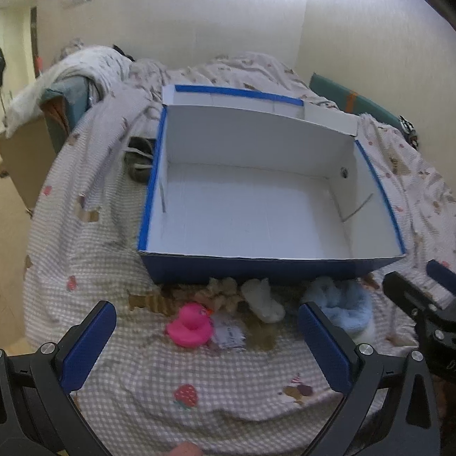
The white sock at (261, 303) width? Maybe 3.1 centimeters.
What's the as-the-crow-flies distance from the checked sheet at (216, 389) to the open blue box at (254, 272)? The distance is about 12.5 centimeters.
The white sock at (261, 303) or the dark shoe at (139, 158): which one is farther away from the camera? The dark shoe.
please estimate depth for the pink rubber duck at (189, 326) The camera is 20.3 centimeters from the pink rubber duck at (189, 326).
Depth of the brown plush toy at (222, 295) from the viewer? Estimated at 23.3 centimeters.
